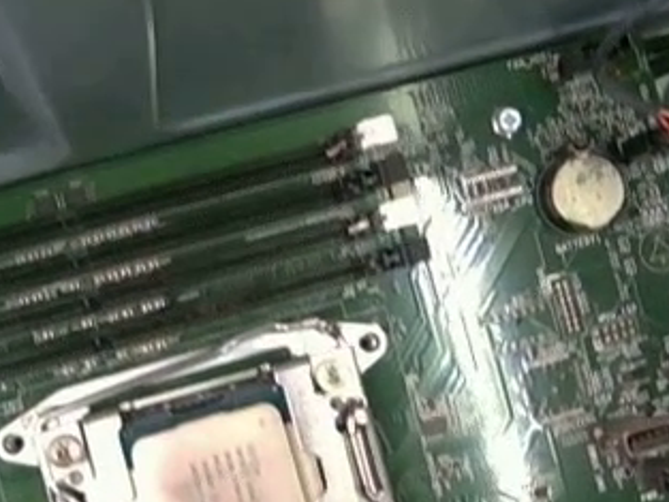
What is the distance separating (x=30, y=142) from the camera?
18.9cm

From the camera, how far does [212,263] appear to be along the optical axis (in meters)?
0.216

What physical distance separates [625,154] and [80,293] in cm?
15.0

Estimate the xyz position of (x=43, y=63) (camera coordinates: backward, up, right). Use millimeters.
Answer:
(-147, 33, -51)

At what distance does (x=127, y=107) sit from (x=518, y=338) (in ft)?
0.389

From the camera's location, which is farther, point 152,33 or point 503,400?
point 503,400

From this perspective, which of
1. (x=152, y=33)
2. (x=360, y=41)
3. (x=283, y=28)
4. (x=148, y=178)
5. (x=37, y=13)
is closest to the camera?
(x=37, y=13)

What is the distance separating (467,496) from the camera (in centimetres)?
22.5

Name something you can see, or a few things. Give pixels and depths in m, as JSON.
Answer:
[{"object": "pale silver metal lid", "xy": [221, 498], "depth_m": 0.204}, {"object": "green motherboard", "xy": [584, 460], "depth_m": 0.232}]

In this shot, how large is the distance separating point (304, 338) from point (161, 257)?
0.042 m

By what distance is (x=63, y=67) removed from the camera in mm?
152

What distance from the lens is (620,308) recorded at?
0.239 m

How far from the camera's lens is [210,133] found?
0.222 metres

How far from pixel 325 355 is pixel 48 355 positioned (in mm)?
71

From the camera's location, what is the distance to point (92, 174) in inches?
8.53

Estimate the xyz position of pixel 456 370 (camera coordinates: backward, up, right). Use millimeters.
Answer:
(-228, -32, 32)

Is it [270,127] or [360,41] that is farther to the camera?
[270,127]

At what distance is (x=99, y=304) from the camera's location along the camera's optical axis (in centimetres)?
21.0
